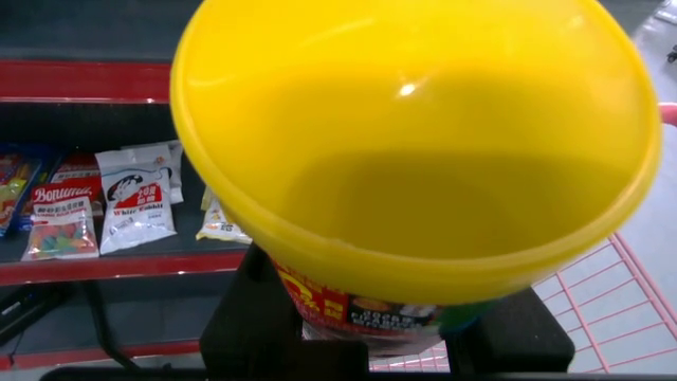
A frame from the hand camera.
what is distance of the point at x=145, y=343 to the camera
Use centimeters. 90.0
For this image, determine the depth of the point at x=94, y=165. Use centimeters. 72.6
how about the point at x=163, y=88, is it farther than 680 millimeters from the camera no
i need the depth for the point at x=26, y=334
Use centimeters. 89.1
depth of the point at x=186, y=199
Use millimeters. 710
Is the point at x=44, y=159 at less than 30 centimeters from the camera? no
